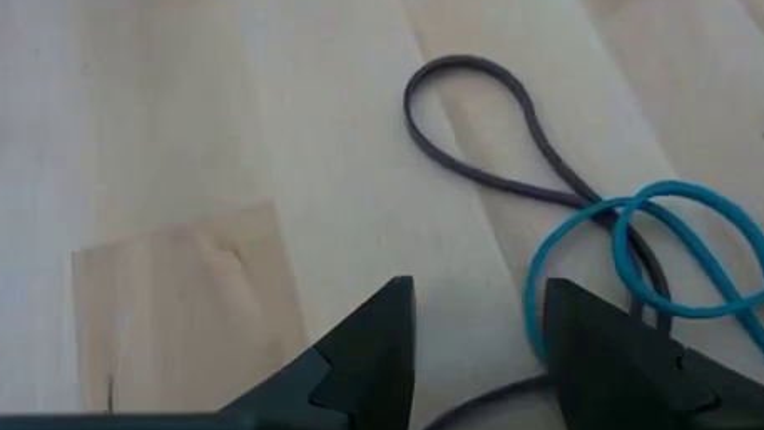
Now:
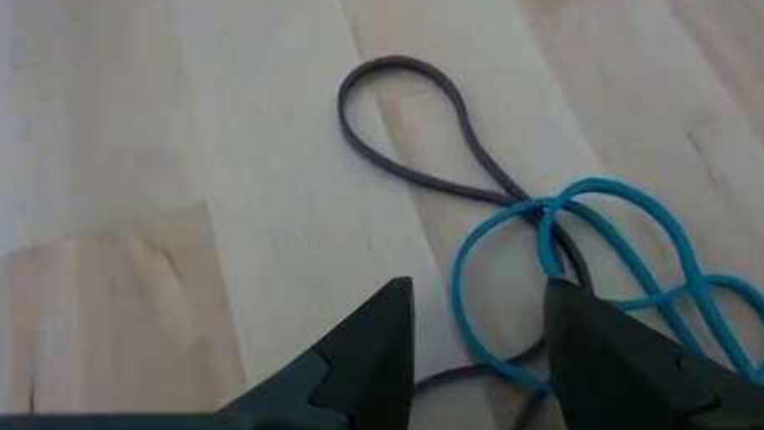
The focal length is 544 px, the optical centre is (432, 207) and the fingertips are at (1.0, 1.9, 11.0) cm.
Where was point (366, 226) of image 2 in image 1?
[436, 228]
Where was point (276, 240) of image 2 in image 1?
[344, 240]
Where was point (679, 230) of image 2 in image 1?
[759, 234]
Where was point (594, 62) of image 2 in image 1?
[662, 60]
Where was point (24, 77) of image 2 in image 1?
[92, 80]
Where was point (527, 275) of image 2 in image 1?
[600, 279]
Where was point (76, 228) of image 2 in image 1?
[146, 227]
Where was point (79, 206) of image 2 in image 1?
[149, 205]
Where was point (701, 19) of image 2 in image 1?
out of view
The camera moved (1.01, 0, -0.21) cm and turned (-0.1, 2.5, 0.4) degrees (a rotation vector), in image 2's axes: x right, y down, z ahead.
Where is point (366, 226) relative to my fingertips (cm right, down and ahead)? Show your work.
Same point in image 1: (436, 228)
Lens distortion: small
Without the rotation = (436, 228) rotated by (0.1, -2.5, -0.4) degrees = (412, 227)
Disparity in x = 412 - 366 = 46 px
Pixels from centre = 412 - 432 = -20 px
Depth = (focal length * move right - pixels from centre * move ahead) / disparity = (544 * 1.01 - (-20) * (-0.21)) / 46 = (549.44 - 4.2) / 46 = 545.24 / 46 = 11.9 cm
Right of the camera = (x - centre x) * depth / focal length = (366 - 432) * 11.9 / 544 = -1.4 cm
Down from the camera = (y - centre y) * depth / focal length = (226 - 207) * 11.9 / 544 = 0.4 cm
From the fingertips = (right, down, depth) - fingertips = (-1.4, 0.4, 11.9) - (1.0, 1.9, 11.0) = (-2.4, -1.5, 0.9) cm
Between the fingers? maybe
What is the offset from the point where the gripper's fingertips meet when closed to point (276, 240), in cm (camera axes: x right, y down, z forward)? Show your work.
Same point in image 1: (344, 240)
Lens distortion: small
Without the rotation = (344, 240) rotated by (0.1, -2.5, -0.4) degrees = (320, 240)
Disparity in x = 320 - 276 = 44 px
Pixels from centre = 320 - 432 = -112 px
Depth = (focal length * move right - pixels from centre * move ahead) / disparity = (544 * 1.01 - (-112) * (-0.21)) / 44 = (549.44 - 23.52) / 44 = 525.92 / 44 = 12.0 cm
Right of the camera = (x - centre x) * depth / focal length = (276 - 432) * 12.0 / 544 = -3.4 cm
Down from the camera = (y - centre y) * depth / focal length = (240 - 207) * 12.0 / 544 = 0.7 cm
From the fingertips = (right, down, depth) - fingertips = (-3.4, 0.7, 12.0) - (1.0, 1.9, 11.0) = (-4.4, -1.2, 1.0) cm
Between the fingers? maybe
